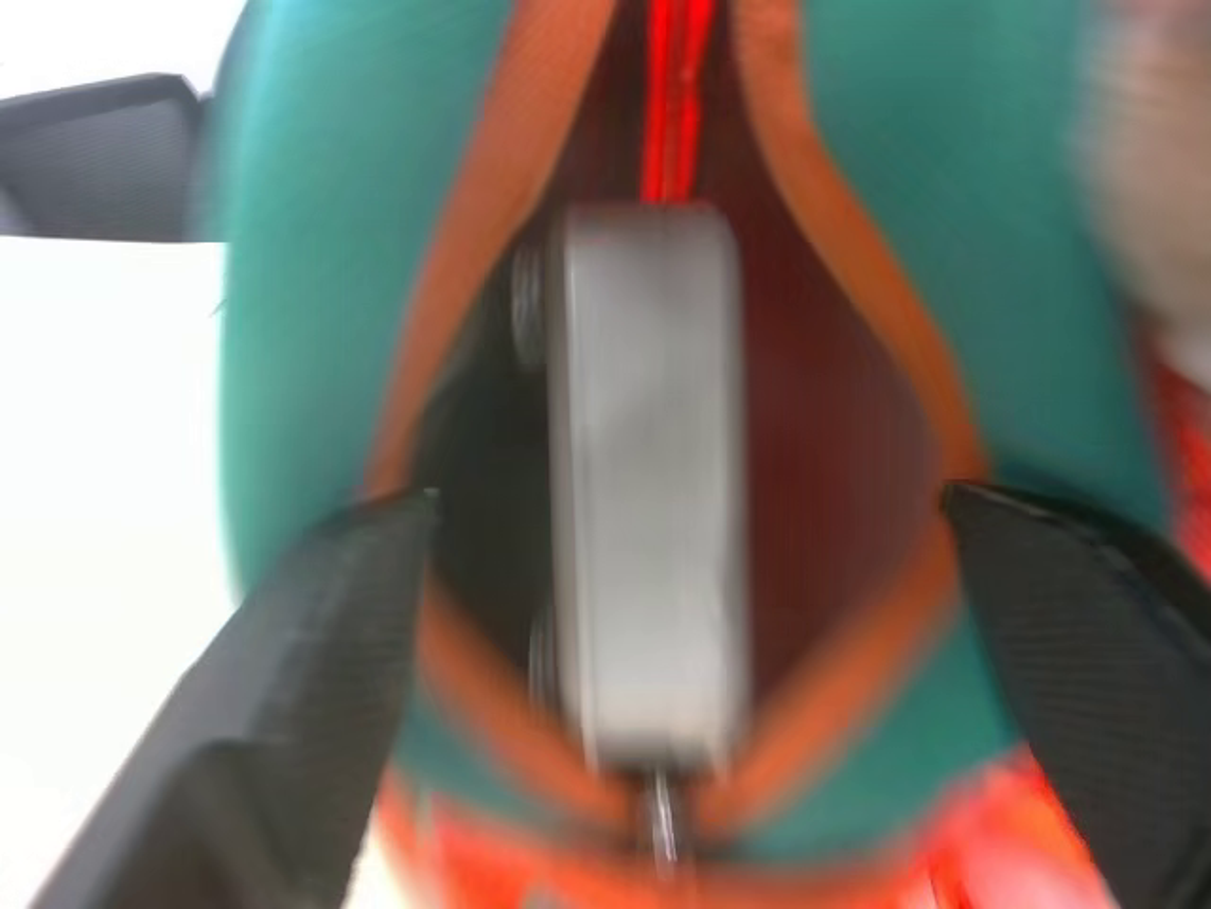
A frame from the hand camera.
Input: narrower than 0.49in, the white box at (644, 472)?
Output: no
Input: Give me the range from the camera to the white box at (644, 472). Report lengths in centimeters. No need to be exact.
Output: The camera is 9cm from the white box at (644, 472).
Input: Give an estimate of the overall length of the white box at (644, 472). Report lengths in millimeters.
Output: Around 77mm long.
